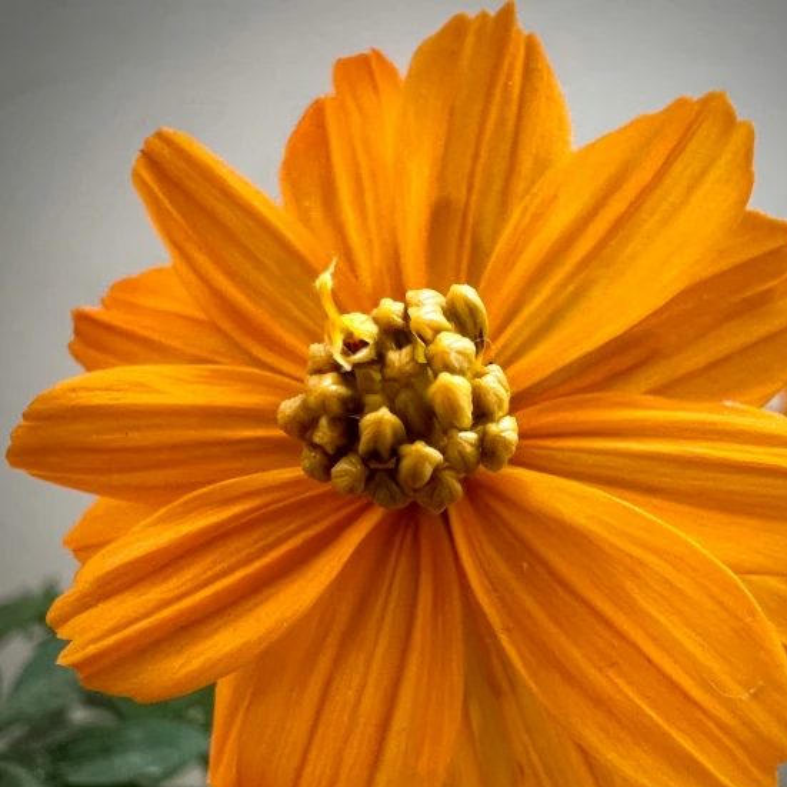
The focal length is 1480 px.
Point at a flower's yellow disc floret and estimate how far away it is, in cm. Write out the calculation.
Location: (403, 399)
Endpoints: (306, 470), (486, 342)
Apparent size = √((486 − 306)² + (470 − 342)²) = 221 px
Physical size ≈ 1.2 cm
Depth = focal length × physical size / apparent size = 1480 × 1.2 / 221 = 8.0 cm
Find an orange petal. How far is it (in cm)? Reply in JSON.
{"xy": [723, 477], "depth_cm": 8.3}
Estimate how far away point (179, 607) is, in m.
0.08
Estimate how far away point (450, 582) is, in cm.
8.7
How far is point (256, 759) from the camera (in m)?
0.08
